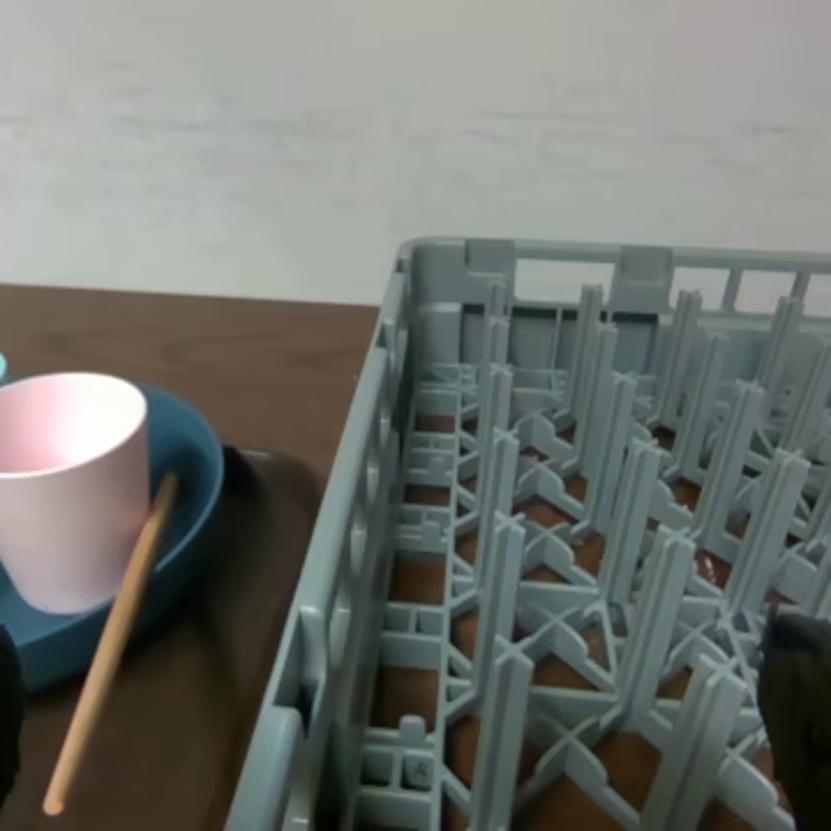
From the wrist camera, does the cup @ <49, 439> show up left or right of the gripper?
left
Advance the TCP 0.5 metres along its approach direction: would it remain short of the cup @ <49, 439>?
No
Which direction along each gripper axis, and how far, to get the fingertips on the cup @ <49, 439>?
Left 0.144 metres, down 0.076 metres and forward 0.220 metres
